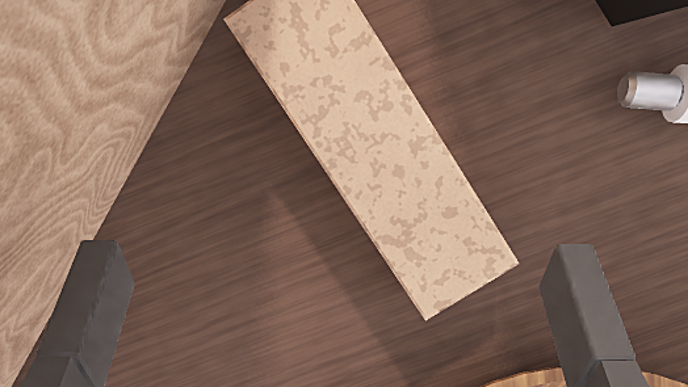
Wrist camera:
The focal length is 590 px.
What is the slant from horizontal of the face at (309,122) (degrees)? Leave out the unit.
0
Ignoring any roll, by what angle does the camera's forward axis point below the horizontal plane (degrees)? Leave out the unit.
81
